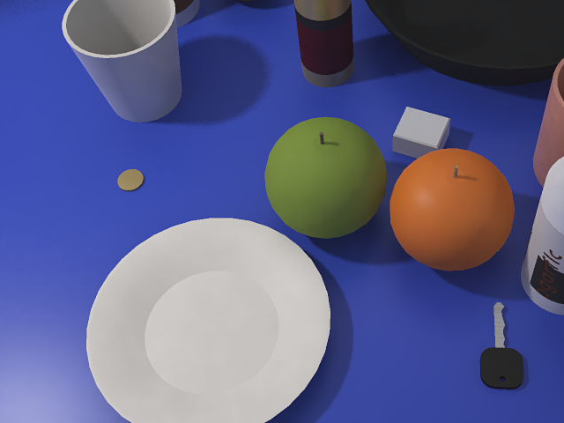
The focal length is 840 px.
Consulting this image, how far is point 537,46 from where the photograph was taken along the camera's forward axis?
2.216 ft

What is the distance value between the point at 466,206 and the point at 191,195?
216 millimetres

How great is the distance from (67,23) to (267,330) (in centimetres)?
27.2

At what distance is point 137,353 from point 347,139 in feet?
0.648

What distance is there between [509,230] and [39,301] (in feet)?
1.073

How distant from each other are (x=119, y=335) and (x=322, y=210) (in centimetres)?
15.8

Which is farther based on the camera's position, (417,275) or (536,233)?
(417,275)

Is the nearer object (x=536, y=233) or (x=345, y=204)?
(x=536, y=233)

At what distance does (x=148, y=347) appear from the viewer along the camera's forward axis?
562mm

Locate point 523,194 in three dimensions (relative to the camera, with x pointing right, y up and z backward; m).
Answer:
(0.175, 0.012, -0.603)

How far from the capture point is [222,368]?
548 mm

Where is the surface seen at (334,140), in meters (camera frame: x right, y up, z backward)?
(0.034, 0.047, -0.550)

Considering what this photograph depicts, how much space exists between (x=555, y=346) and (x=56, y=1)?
1.724 ft

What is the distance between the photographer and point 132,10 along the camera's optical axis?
2.178 ft

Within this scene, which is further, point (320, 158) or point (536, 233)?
point (320, 158)

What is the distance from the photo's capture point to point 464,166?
0.530 metres

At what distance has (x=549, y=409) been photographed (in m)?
0.514

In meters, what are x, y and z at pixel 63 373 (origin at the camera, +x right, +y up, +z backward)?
(-0.145, -0.107, -0.563)

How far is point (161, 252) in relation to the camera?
59.1 centimetres

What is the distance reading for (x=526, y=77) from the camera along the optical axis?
638mm

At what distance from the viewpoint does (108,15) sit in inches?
26.07
